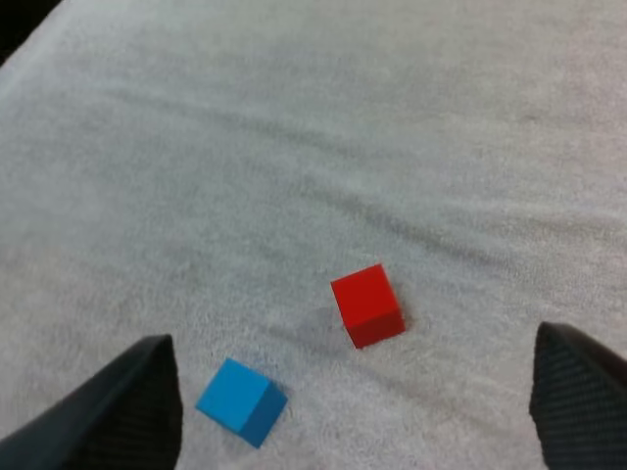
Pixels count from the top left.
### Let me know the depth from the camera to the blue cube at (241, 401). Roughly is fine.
approx. 38 centimeters

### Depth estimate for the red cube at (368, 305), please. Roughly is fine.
approx. 40 centimeters

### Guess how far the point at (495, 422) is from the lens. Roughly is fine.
approx. 38 centimeters

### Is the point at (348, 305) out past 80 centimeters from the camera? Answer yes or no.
no

